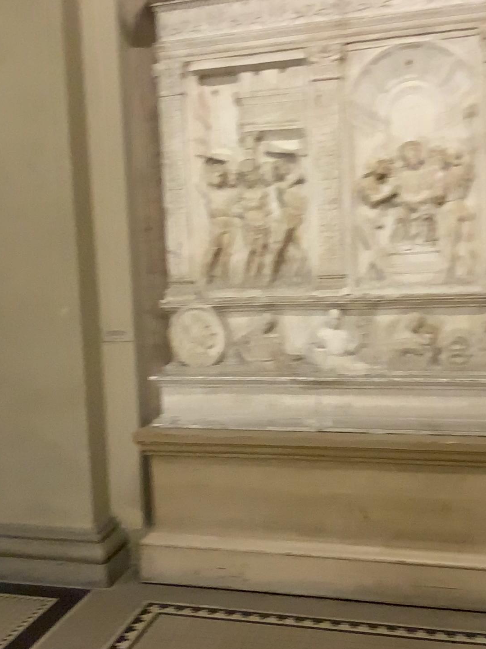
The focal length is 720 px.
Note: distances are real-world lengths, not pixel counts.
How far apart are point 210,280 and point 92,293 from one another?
0.61m

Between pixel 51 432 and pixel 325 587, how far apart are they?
155 cm

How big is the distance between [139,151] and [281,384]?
142 cm

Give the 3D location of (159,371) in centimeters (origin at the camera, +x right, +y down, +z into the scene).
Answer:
(-42, 24, 366)

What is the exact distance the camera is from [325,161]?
336 centimetres

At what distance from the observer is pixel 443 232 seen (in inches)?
128

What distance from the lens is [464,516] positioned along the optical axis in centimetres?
319

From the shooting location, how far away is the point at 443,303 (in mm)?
3274

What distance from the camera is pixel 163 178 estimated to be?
11.9 feet

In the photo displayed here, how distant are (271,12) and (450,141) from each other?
102 cm

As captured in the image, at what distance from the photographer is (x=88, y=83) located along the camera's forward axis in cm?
360

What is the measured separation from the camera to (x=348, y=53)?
3281 millimetres

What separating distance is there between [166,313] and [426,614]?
1.86 meters

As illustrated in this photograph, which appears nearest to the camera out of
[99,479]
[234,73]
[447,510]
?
[447,510]

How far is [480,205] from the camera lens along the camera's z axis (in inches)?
125

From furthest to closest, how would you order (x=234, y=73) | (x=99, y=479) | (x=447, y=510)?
(x=99, y=479) → (x=234, y=73) → (x=447, y=510)

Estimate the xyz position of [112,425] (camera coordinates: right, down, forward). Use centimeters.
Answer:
(-67, 52, 374)

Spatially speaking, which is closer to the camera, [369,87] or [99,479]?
[369,87]

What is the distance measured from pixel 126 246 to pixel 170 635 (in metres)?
1.87

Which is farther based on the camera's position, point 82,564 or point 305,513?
point 82,564

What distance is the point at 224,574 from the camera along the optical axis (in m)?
3.47

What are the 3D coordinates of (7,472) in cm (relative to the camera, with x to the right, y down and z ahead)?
(-122, 77, 377)
